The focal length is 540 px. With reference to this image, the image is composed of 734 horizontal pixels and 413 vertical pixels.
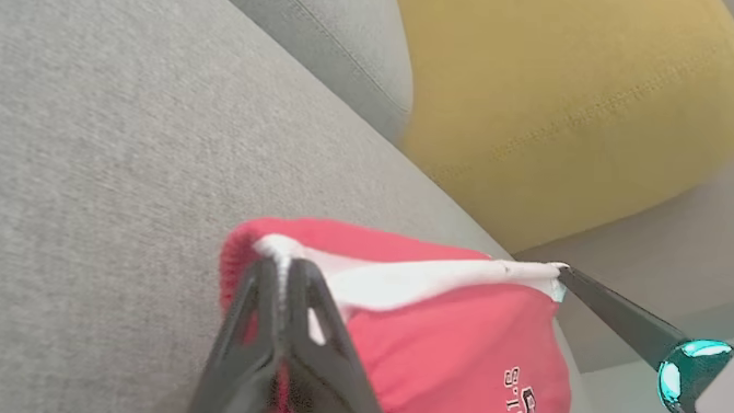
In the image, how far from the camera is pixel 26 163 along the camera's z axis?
12.0 cm

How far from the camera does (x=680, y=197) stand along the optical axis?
2.823 ft

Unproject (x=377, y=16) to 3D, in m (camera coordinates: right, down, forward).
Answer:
(0.011, -0.214, 0.624)

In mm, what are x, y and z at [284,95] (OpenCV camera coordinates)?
(-42, -57, 275)

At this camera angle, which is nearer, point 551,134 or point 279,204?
point 279,204

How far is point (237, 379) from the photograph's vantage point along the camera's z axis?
7.3 centimetres

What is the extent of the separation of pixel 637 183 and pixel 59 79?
2.509 ft

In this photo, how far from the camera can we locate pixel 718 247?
815 mm

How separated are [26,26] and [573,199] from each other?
2.417 feet

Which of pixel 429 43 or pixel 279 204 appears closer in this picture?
pixel 279 204

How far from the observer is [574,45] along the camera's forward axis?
669 millimetres

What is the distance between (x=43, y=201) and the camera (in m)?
0.120

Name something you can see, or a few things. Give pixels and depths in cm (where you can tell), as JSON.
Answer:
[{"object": "garment", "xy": [454, 381]}, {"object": "yellow cushion", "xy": [562, 30], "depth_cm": 68.4}]

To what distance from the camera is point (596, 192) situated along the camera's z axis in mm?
768

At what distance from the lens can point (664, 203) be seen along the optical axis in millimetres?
867

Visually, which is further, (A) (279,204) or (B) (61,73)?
(A) (279,204)

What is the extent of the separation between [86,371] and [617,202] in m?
0.803

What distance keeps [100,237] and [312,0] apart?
41.7 cm
